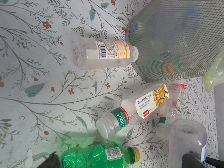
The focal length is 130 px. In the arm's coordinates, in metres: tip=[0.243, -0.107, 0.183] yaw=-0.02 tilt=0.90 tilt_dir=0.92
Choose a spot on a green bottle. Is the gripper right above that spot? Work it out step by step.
Green bottle: at (92, 167)
Spot straight below the gripper: (61, 137)
Error right in the picture ~ 0.036 m
Error up in the picture ~ -0.039 m
Picture right, in the arm's axes = (cos(yaw), sin(yaw)) = (cos(-0.02), sin(-0.02)) = (1.000, -0.020)
Picture up, in the arm's axes = (-sin(yaw), cos(yaw)) = (0.020, 1.000)
Move = error right * picture right + error up * picture up = 0.036 * (1.000, -0.020) + (-0.039) * (0.020, 1.000) = (0.035, -0.040) m
New position = tip + move = (0.243, -0.107) + (0.035, -0.040) = (0.278, -0.147) m
Distance to move = sqrt(0.035**2 + (-0.040)**2) = 0.053 m
Lined up (within 0.02 m)? 0.053 >= 0.02, so no
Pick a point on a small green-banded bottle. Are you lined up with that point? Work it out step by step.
Small green-banded bottle: at (114, 122)
Spot straight below the gripper: (61, 137)
Error right in the picture ~ 0.083 m
Error up in the picture ~ 0.024 m
Picture right, in the arm's axes = (cos(yaw), sin(yaw)) = (cos(-0.02), sin(-0.02)) = (1.000, -0.020)
Picture up, in the arm's axes = (-sin(yaw), cos(yaw)) = (0.020, 1.000)
Move = error right * picture right + error up * picture up = 0.083 * (1.000, -0.020) + 0.024 * (0.020, 1.000) = (0.083, 0.022) m
New position = tip + move = (0.243, -0.107) + (0.083, 0.022) = (0.326, -0.085) m
Distance to move = sqrt(0.083**2 + 0.022**2) = 0.086 m
Lined up (within 0.02 m)? 0.086 >= 0.02, so no
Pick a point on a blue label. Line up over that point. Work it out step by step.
Blue label: at (203, 153)
Spot straight below the gripper: (61, 137)
Error right in the picture ~ 0.203 m
Error up in the picture ~ -0.028 m
Picture right, in the arm's axes = (cos(yaw), sin(yaw)) = (cos(-0.02), sin(-0.02)) = (1.000, -0.020)
Picture up, in the arm's axes = (-sin(yaw), cos(yaw)) = (0.020, 1.000)
Move = error right * picture right + error up * picture up = 0.203 * (1.000, -0.020) + (-0.028) * (0.020, 1.000) = (0.202, -0.032) m
New position = tip + move = (0.243, -0.107) + (0.202, -0.032) = (0.445, -0.139) m
Distance to move = sqrt(0.202**2 + (-0.032)**2) = 0.205 m
Lined up to begin with (within 0.02 m)? 0.205 >= 0.02, so no
